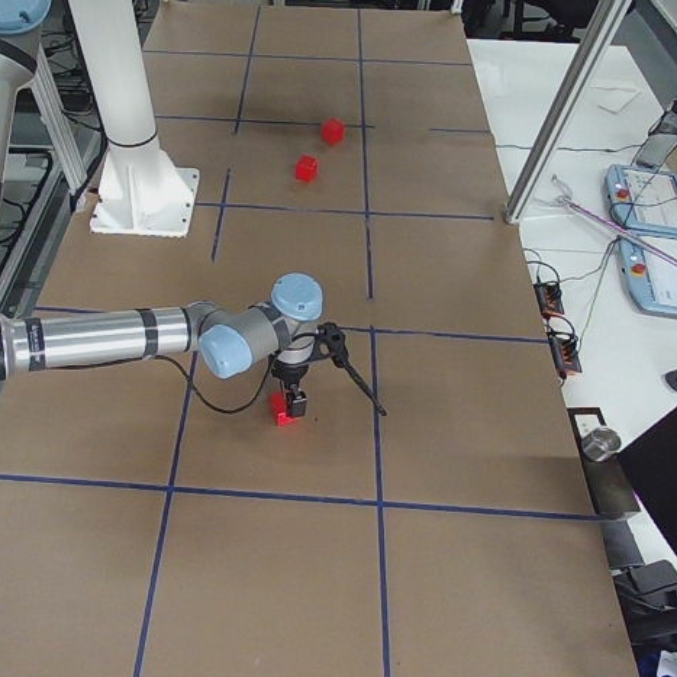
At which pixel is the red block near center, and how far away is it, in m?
(306, 167), 1.518 m
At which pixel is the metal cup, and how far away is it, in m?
(599, 444), 1.085 m
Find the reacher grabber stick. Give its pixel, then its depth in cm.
(566, 199), 164.1 cm
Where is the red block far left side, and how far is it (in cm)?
(332, 129), 162.1 cm
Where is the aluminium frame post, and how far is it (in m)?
(606, 25), 1.019 m
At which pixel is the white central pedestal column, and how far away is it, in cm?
(141, 192), 137.6 cm
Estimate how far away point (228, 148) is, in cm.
163.3
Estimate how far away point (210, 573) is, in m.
0.937
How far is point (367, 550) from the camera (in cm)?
95.8
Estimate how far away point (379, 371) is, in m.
1.176
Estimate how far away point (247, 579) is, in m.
0.931
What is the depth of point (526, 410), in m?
1.119
